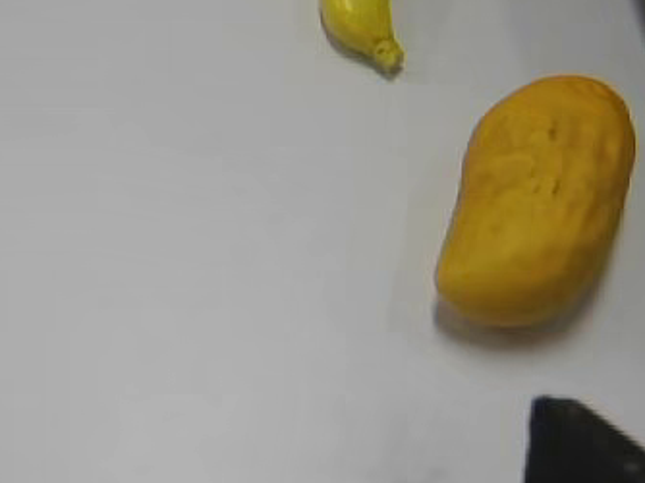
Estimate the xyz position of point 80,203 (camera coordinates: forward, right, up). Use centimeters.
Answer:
(41.0, -10.7, 1.7)

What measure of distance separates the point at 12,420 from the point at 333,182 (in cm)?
16.6

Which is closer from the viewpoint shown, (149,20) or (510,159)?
(510,159)

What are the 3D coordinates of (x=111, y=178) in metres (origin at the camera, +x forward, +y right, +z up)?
(0.418, -0.095, 0.028)

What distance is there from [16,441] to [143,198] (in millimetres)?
120

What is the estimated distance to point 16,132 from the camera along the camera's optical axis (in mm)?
436

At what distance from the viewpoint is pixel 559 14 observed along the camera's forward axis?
0.48 meters

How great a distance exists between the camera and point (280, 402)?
1.158ft

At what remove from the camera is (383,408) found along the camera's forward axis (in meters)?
0.35

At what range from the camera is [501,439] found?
0.35 m

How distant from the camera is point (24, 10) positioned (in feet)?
1.60

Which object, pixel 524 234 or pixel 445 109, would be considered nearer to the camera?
pixel 524 234

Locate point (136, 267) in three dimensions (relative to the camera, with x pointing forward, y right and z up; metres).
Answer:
(0.389, -0.077, -0.011)

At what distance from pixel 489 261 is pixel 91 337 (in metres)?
0.15

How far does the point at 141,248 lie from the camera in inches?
15.52

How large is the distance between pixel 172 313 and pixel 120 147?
0.10 m

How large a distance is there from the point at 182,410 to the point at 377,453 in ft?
0.24

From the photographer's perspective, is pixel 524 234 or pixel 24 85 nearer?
pixel 524 234

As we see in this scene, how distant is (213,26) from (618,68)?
195mm

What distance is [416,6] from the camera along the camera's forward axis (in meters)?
0.48

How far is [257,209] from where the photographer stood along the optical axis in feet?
1.33
